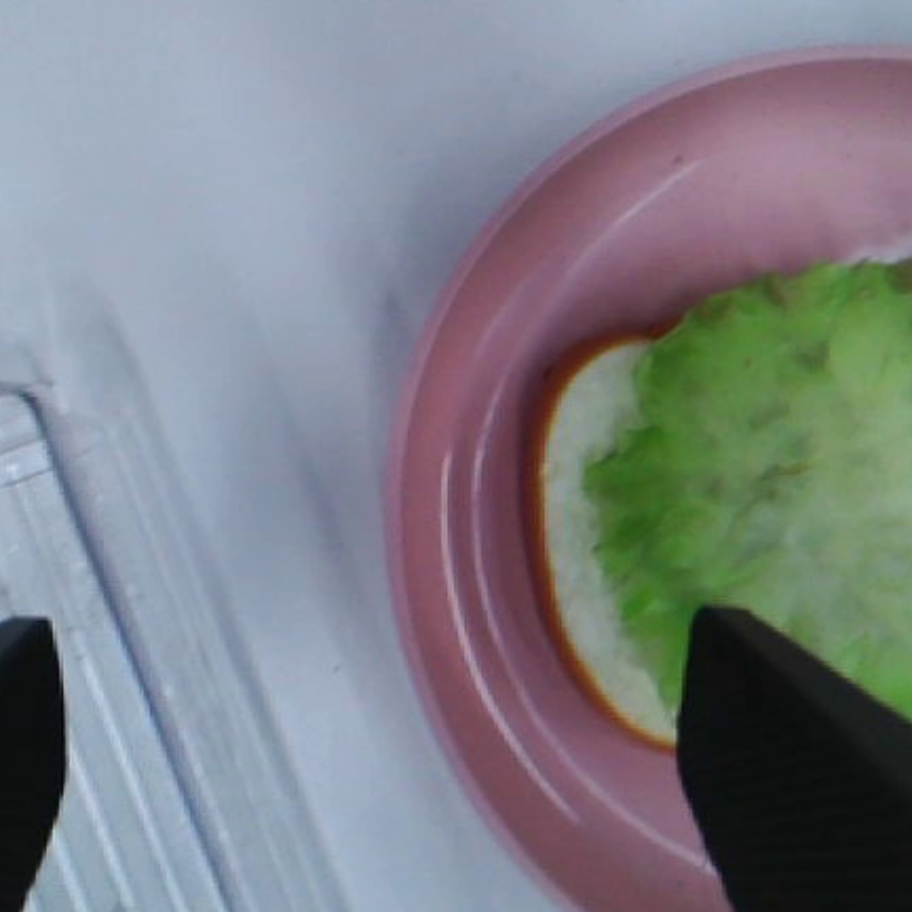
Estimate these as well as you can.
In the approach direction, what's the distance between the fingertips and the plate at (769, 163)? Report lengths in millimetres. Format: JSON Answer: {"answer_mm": 145}
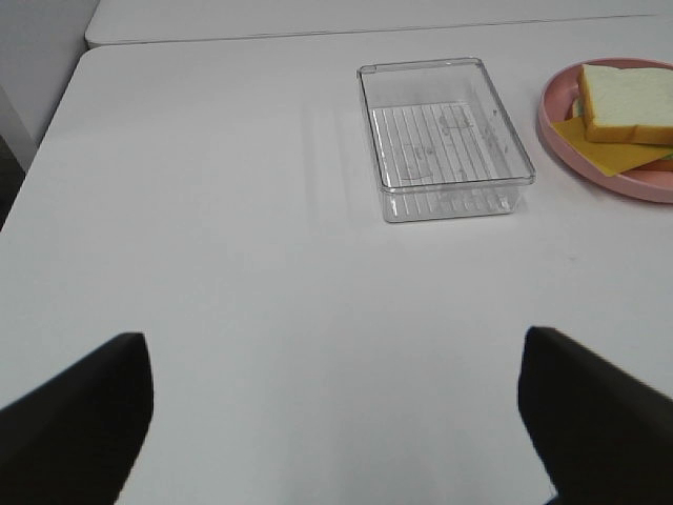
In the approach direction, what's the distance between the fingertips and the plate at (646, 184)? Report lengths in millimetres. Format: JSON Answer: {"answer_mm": 343}
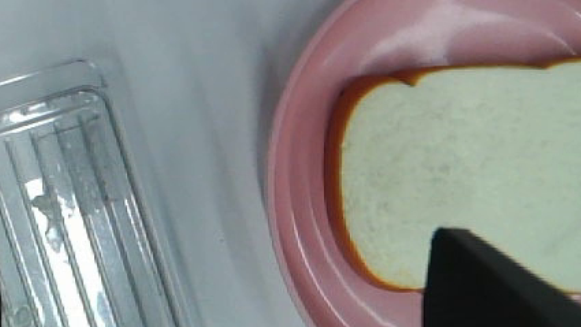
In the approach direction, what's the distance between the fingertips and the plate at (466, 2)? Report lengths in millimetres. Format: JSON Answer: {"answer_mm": 206}
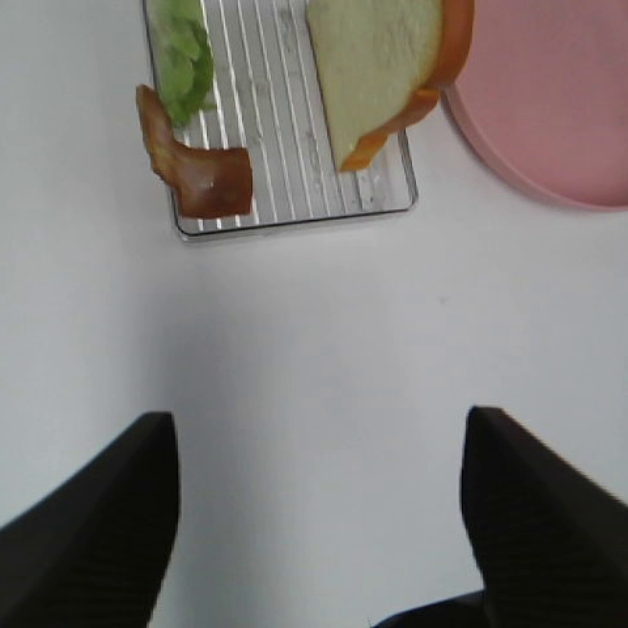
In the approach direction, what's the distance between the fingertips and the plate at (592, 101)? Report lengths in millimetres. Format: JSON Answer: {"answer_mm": 357}
